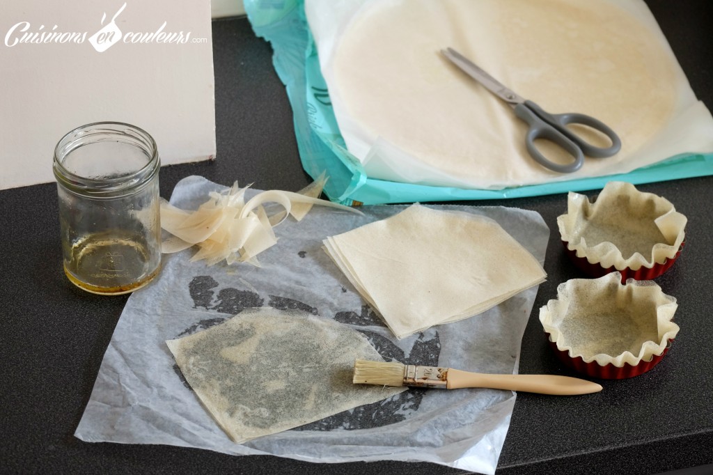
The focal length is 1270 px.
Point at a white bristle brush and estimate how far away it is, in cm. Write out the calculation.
Pixel: (466, 379)
Edge pixels: (354, 372), (600, 387)
Size in the image = sqrt((600 - 354)^2 + (387 - 372)^2) = 246 px
Physical size: about 18.0 cm
Depth = focal length * physical size / size in the image = 1270 * 18.0 / 246 = 92.9 cm
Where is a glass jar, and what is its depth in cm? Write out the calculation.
Pixel: (108, 206)
Edge pixels: (104, 122), (114, 293)
Size in the image = sqrt((114 - 104)^2 + (293 - 122)^2) = 171 px
Physical size: about 13.2 cm
Depth = focal length * physical size / size in the image = 1270 * 13.2 / 171 = 98.0 cm
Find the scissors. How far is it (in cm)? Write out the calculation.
Pixel: (544, 122)
Edge pixels: (441, 52), (610, 156)
Size in the image = sqrt((610 - 441)^2 + (156 - 52)^2) = 198 px
Physical size: about 17.6 cm
Depth = focal length * physical size / size in the image = 1270 * 17.6 / 198 = 112.9 cm
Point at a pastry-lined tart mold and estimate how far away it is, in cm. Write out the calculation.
Pixel: (610, 326)
Edge pixels: (539, 320), (678, 329)
Size in the image = sqrt((678 - 539)^2 + (329 - 320)^2) = 139 px
Physical size: about 10.6 cm
Depth = focal length * physical size / size in the image = 1270 * 10.6 / 139 = 96.8 cm
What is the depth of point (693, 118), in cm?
115.0
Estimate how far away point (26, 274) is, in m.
0.992
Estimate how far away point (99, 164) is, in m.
1.005
